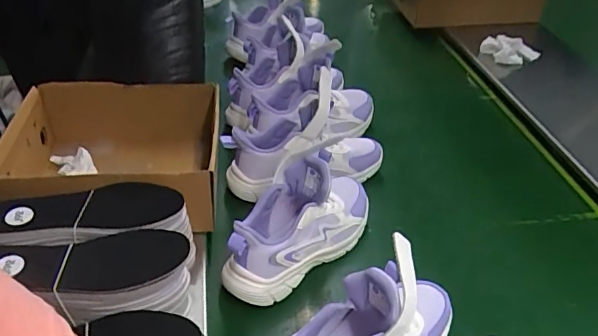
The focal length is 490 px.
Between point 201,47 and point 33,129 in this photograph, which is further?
point 201,47

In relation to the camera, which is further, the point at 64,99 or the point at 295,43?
the point at 295,43

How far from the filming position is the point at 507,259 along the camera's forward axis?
2.051 ft

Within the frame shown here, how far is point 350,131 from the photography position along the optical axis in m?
0.791

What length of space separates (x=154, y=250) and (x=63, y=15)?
767 millimetres

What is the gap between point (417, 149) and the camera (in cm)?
88.9

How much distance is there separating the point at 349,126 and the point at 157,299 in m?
0.455

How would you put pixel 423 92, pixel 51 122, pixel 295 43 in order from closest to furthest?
1. pixel 51 122
2. pixel 295 43
3. pixel 423 92

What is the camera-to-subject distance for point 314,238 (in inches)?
22.68

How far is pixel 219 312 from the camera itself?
57.2cm

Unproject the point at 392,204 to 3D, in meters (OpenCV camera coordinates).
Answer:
(0.127, 0.049, 0.672)

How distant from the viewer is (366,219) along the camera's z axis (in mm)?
657

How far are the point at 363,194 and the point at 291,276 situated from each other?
0.575 ft

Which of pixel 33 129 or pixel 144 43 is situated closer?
pixel 33 129

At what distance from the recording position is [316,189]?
0.585 meters

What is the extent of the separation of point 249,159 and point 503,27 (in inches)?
29.07

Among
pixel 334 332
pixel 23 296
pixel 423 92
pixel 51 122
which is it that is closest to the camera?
pixel 23 296

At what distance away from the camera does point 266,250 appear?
1.768 ft

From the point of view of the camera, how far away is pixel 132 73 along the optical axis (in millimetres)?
816

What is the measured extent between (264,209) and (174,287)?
156mm

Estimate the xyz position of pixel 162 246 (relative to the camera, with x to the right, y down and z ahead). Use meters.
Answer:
(-0.142, 0.082, 0.506)

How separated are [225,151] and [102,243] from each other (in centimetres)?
25.0

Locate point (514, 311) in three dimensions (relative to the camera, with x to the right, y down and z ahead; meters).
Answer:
(0.246, 0.165, 0.567)
